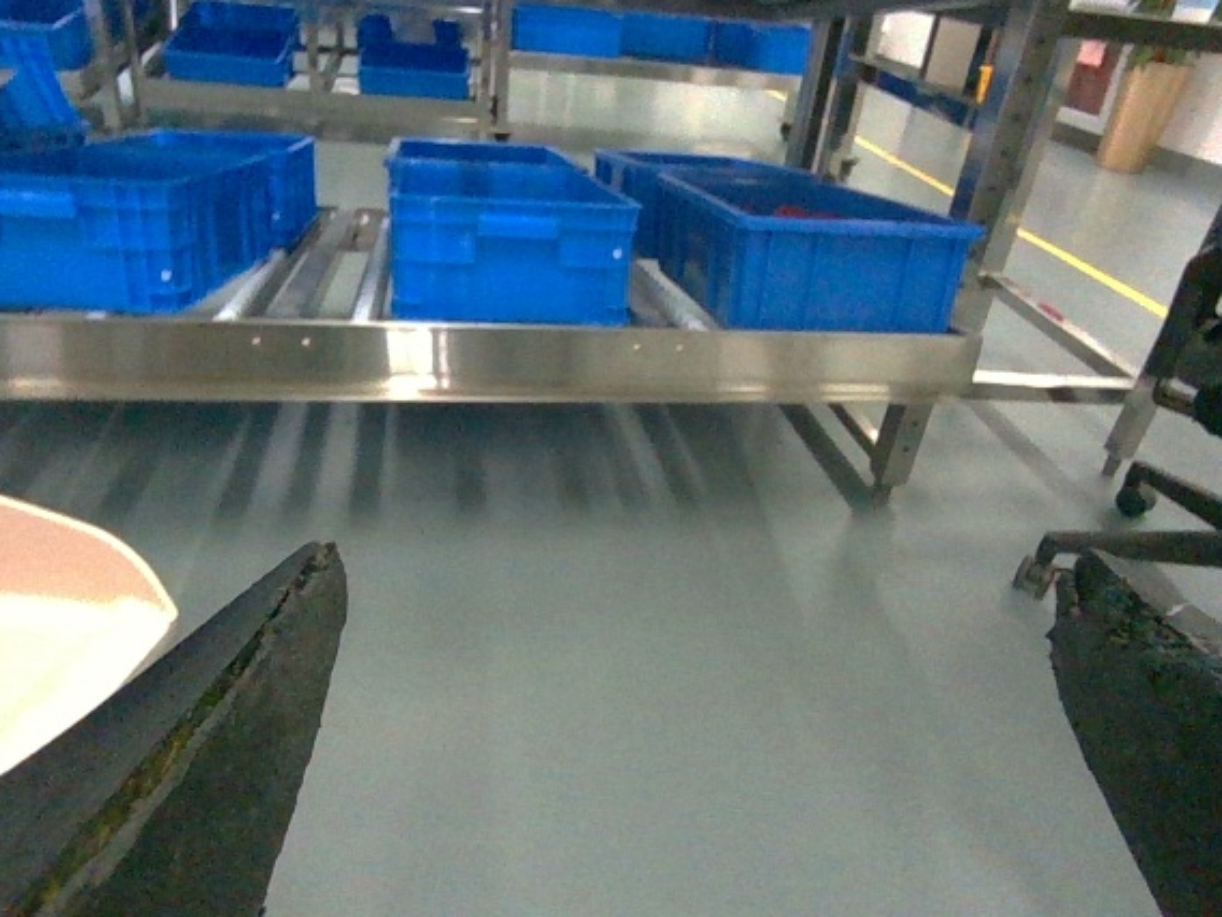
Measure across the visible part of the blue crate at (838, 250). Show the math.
Real span ≈ 41.8 cm
Endpoints: (681, 247), (967, 254)
Apparent span = sqrt((967 - 681)^2 + (254 - 247)^2) = 286 px
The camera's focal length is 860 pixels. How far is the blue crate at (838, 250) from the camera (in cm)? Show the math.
Depth = focal length * real span / apparent span = 860 * 41.8 / 286 = 125.7 cm
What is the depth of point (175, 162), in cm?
140.0
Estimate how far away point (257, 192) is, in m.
1.364
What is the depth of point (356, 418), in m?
1.560
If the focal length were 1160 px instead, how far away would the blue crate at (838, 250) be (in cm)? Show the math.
Depth = focal length * real span / apparent span = 1160 * 41.8 / 286 = 169.5 cm
